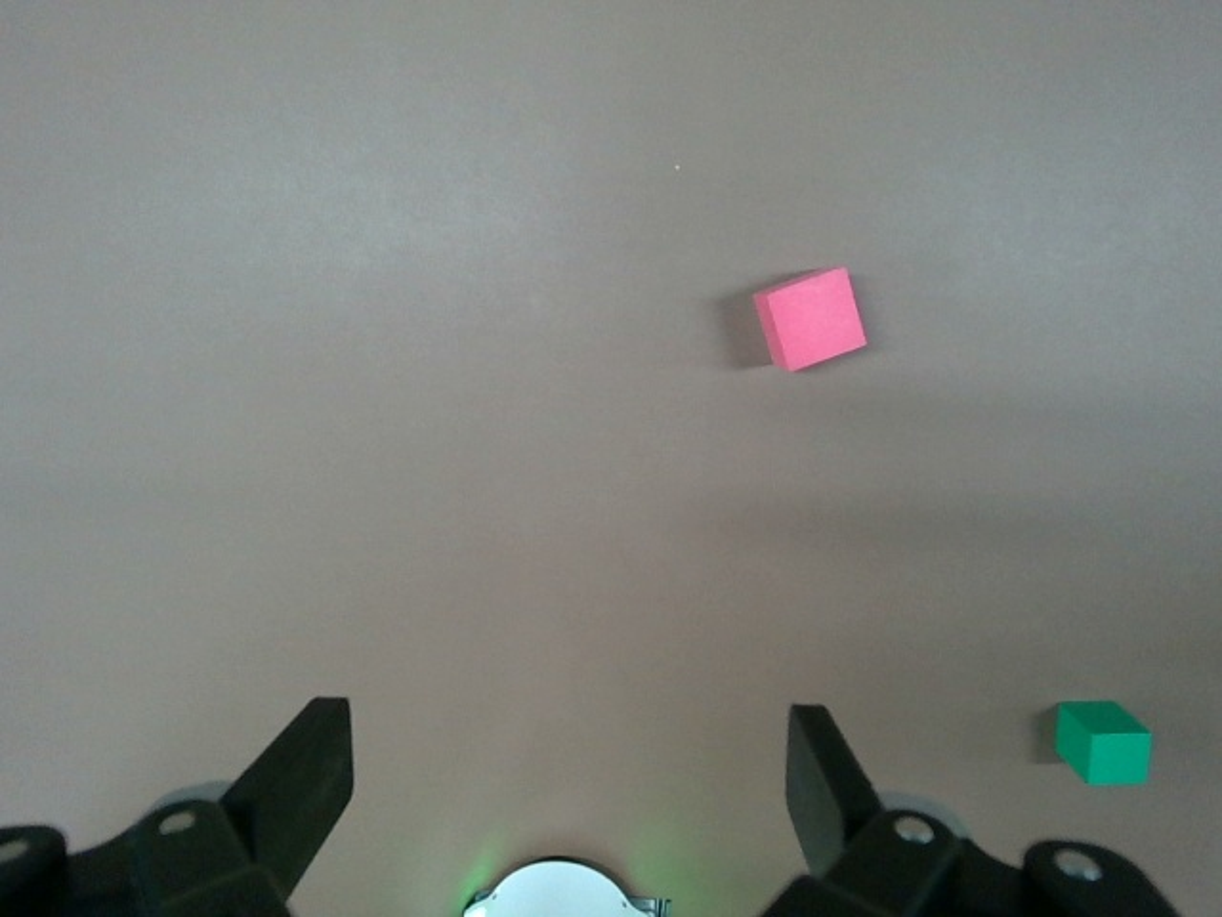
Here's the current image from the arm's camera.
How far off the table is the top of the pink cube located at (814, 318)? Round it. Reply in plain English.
It reaches 6 cm.
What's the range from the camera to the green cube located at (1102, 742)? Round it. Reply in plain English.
About 61 cm.
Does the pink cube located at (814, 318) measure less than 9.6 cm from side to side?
Yes
